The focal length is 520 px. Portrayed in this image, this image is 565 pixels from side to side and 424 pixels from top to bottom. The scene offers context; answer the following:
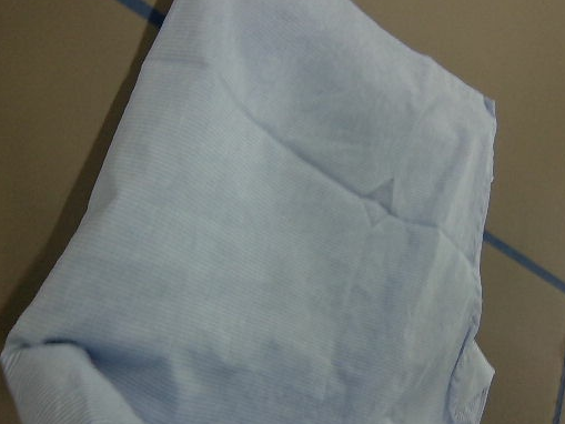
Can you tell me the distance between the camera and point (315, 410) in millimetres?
339

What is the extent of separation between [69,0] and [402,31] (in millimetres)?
272

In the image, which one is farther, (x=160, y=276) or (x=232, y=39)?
(x=232, y=39)

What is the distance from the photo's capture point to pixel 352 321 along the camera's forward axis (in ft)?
1.20

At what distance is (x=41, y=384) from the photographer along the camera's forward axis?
0.22 m

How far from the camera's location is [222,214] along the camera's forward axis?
318 mm

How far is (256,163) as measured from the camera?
0.34 m

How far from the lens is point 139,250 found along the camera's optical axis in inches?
11.13

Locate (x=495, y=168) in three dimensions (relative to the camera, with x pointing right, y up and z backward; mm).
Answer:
(202, 41, -493)

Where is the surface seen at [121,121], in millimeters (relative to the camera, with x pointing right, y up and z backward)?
(-92, 52, -297)

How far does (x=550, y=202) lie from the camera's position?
53.6 centimetres

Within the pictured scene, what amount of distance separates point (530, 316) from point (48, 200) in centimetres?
43.7

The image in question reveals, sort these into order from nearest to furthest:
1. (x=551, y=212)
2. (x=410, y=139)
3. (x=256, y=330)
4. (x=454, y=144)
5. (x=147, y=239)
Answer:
(x=147, y=239) < (x=256, y=330) < (x=410, y=139) < (x=454, y=144) < (x=551, y=212)

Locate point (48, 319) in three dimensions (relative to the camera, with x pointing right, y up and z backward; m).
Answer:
(-0.116, -0.053, -0.252)

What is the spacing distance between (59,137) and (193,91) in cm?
8.2

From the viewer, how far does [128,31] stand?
0.32 metres

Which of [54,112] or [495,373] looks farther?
[495,373]

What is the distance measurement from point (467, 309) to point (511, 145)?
0.589ft

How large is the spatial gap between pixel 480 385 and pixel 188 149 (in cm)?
31.7

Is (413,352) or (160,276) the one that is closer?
(160,276)

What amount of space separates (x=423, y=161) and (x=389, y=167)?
36 mm

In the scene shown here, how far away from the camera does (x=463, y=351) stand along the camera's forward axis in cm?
42.8

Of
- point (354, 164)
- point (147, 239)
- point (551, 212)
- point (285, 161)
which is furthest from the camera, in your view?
point (551, 212)
